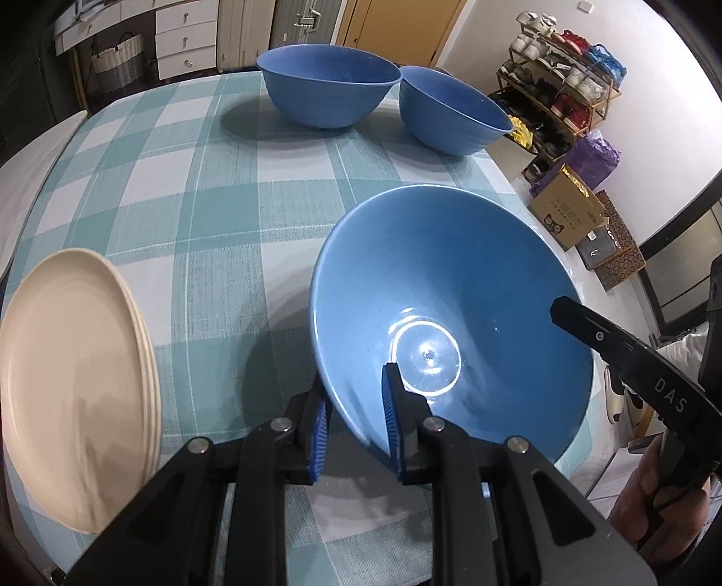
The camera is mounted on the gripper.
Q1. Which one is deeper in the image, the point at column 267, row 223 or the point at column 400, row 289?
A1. The point at column 267, row 223 is further.

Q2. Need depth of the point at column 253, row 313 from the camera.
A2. The depth is 19cm.

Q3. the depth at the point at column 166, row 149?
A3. Close to 23cm.

